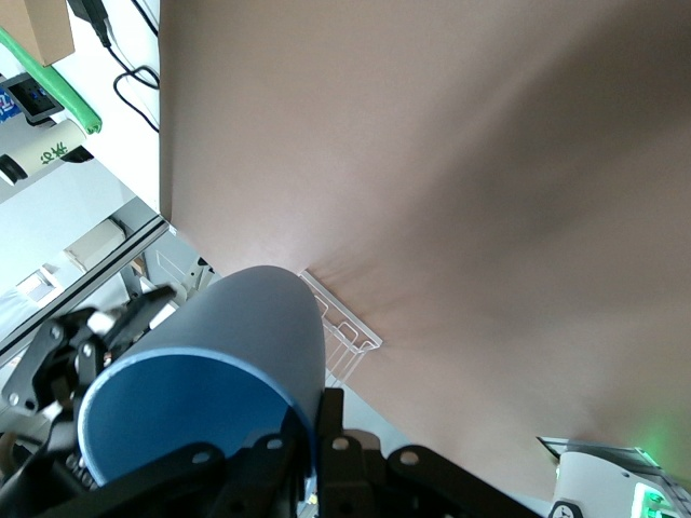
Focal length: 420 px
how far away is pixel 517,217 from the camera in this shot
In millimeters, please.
456
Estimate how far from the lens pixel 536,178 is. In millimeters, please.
410
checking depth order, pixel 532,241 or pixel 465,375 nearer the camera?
pixel 532,241
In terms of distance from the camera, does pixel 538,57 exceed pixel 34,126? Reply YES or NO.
NO
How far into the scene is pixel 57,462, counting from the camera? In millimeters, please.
281
